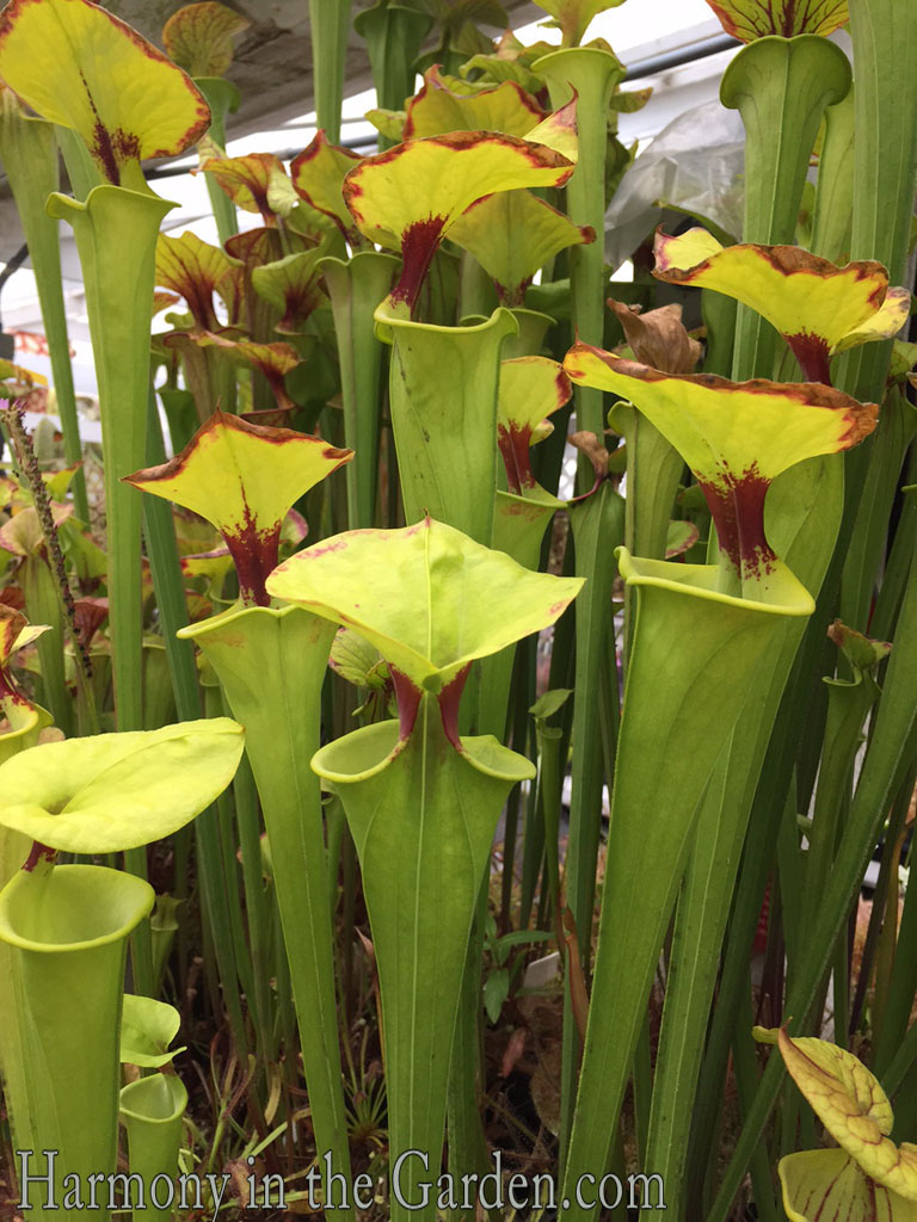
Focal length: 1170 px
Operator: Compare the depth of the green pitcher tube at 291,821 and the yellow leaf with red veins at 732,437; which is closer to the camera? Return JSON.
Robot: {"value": "yellow leaf with red veins"}
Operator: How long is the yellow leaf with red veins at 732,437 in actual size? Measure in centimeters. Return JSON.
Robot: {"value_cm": 13.3}
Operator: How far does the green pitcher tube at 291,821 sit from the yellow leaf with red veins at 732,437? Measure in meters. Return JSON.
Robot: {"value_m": 0.330}
